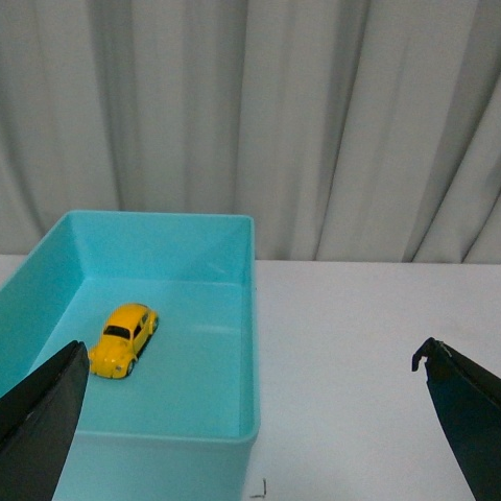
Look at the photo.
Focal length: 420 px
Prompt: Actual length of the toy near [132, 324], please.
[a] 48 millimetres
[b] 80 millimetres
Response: [b] 80 millimetres

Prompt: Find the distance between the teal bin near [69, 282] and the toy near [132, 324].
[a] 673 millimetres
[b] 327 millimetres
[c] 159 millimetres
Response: [c] 159 millimetres

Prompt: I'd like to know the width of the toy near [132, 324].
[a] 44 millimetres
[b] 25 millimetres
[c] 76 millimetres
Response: [a] 44 millimetres

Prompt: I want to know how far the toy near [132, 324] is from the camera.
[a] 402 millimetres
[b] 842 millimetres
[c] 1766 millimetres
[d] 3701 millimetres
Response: [a] 402 millimetres

